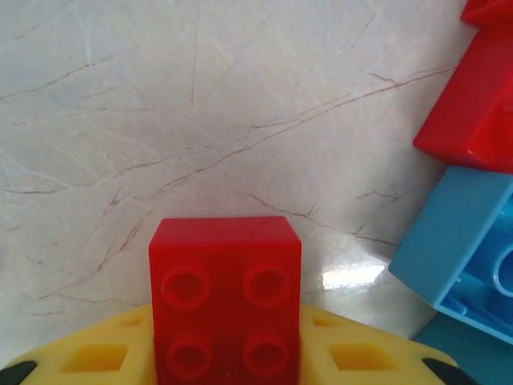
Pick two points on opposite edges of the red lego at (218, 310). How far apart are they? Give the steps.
Real size ≈ 3.0 cm
Opposite edges: (153, 310), (298, 310)
Apparent size = 298 - 153 = 145 px
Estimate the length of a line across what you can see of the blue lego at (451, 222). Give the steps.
Real size ≈ 3.4 cm
Opposite edges: (451, 167), (451, 316)
Apparent size = 316 - 167 = 149 px
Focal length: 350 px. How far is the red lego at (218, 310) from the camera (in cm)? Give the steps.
Distance = focal length * real size / apparent size = 350 * 3.0 / 145 = 7.2 cm
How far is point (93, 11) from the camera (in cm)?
7.8
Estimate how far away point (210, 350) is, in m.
0.071
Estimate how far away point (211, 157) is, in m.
0.087
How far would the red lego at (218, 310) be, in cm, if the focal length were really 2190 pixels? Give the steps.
Distance = focal length * real size / apparent size = 2190 * 3.0 / 145 = 45.3 cm
